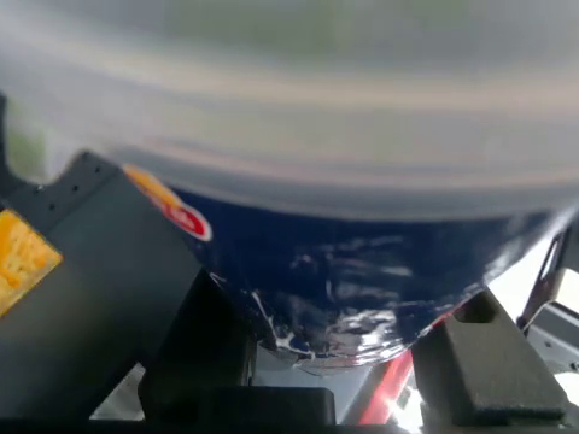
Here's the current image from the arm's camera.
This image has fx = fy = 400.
Estimate the camera's range to the point at (128, 209).

The depth is 35.8 centimetres.

How far into the scene is the point at (147, 286), counting from the camera?

It's 32.2 centimetres away.

what depth is the point at (79, 265) at

Its depth is about 32.6 centimetres.

What distance is there between the point at (74, 240) and the point at (128, 209)?

Best guess: 5.0 centimetres.

